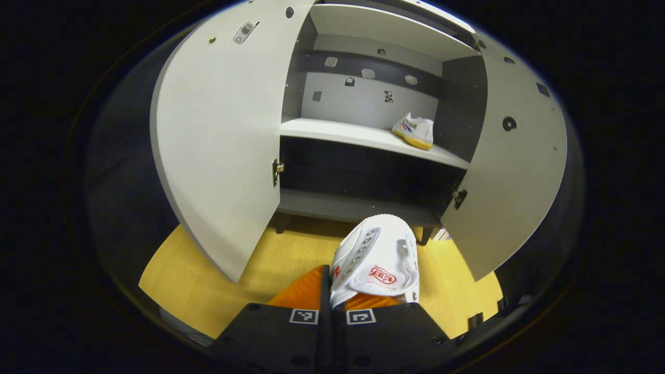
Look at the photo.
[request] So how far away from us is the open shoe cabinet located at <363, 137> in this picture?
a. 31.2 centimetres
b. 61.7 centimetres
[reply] a.
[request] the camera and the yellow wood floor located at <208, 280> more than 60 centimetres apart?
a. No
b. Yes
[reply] a.
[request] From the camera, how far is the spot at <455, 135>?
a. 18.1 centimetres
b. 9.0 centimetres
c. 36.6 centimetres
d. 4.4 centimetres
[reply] c.
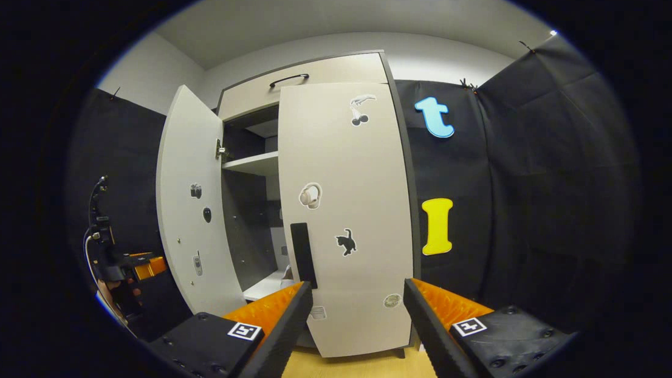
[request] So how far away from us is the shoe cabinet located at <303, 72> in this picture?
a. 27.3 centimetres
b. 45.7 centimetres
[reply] b.
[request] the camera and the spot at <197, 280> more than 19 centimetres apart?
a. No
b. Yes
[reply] b.
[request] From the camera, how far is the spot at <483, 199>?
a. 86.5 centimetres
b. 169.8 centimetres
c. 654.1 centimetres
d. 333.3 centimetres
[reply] a.
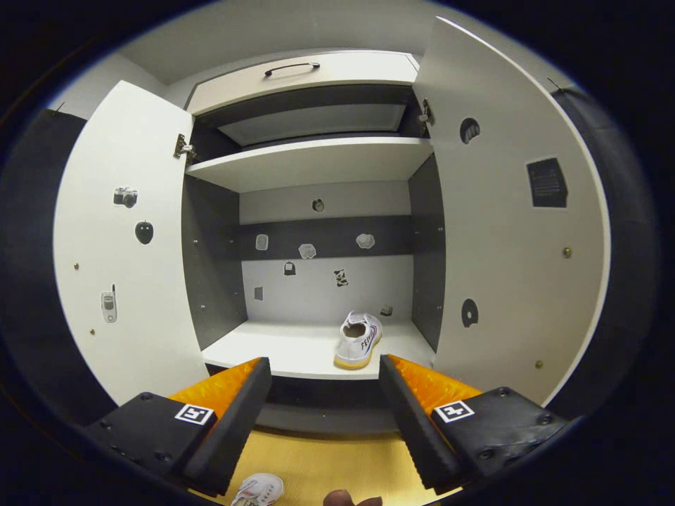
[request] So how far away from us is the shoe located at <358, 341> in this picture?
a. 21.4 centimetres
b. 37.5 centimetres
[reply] b.
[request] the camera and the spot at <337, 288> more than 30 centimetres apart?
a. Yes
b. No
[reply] a.
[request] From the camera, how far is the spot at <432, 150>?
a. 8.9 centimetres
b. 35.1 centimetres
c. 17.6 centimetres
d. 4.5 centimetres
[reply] b.
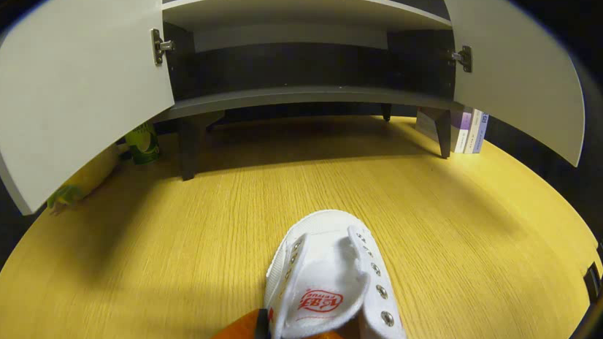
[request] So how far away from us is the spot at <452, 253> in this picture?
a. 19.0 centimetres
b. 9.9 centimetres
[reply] a.
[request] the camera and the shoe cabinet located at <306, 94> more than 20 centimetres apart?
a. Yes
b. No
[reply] a.
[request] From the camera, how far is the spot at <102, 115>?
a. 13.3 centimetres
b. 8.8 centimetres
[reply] a.
